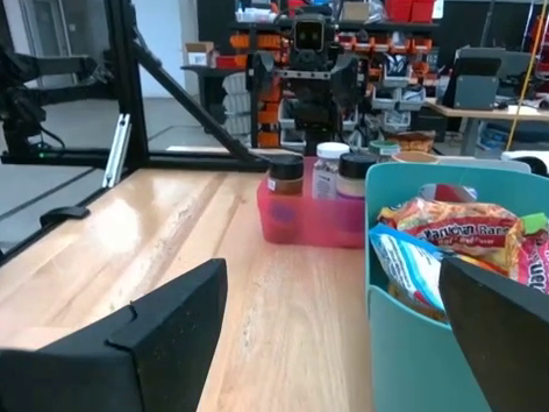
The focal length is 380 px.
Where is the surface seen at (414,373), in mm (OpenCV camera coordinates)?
(72, 86, 188)

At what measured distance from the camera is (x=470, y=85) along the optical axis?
2130 mm

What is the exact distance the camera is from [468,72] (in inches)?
84.09

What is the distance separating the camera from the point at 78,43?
4.937 meters

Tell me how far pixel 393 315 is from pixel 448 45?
4.334 m

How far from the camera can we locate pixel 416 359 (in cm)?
18.2

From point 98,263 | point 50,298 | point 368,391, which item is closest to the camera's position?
point 368,391

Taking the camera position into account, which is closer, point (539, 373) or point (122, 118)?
point (539, 373)

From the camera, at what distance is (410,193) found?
1.368 ft

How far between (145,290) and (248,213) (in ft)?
0.650

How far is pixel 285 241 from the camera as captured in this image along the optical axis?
1.544 feet

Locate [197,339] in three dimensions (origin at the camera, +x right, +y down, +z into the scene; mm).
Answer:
(-17, 30, 84)

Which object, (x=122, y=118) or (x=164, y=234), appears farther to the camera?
(x=122, y=118)

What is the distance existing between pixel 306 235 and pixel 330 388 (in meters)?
0.217

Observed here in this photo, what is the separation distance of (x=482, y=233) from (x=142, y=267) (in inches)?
13.22

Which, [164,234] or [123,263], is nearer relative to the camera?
[123,263]

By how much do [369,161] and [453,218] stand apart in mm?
153

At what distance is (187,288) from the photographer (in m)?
0.084

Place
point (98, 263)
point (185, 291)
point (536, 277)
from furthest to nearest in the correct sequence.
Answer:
point (98, 263) → point (536, 277) → point (185, 291)

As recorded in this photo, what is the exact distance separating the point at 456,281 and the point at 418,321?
87mm

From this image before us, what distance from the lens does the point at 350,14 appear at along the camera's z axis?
9.013ft

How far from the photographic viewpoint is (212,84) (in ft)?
11.638

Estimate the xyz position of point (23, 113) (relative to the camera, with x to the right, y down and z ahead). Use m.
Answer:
(-0.494, -0.183, 0.765)
